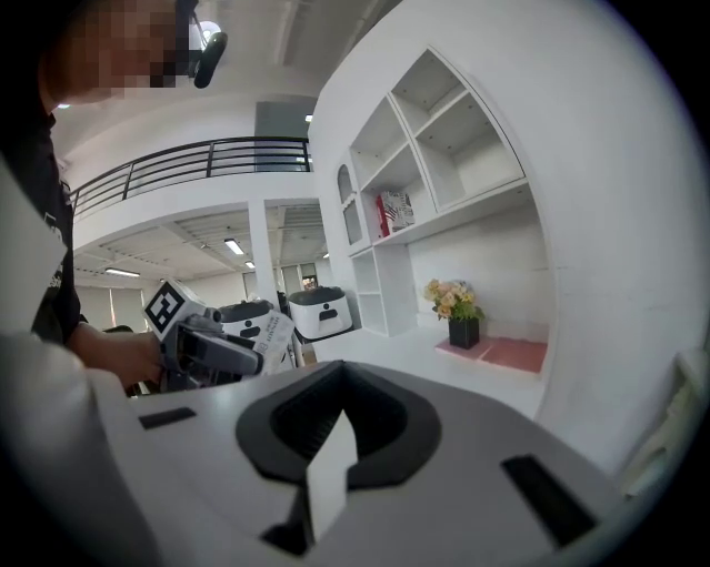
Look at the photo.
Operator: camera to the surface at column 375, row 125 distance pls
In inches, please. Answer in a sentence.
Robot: The surface at column 375, row 125 is at a depth of 27.5 in.
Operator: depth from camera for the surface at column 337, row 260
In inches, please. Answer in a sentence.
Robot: Looking through the camera, the surface at column 337, row 260 is about 77.9 in away.
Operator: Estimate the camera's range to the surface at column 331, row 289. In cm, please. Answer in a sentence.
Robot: The range from the camera to the surface at column 331, row 289 is 153.7 cm.
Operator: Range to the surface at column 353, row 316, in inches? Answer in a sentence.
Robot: From where the picture was taken, the surface at column 353, row 316 is about 67.8 in away.
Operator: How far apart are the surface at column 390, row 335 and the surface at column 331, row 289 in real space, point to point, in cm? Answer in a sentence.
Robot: The surface at column 390, row 335 and the surface at column 331, row 289 sit about 80.2 cm from each other.
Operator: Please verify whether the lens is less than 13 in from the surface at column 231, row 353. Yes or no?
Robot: Yes.
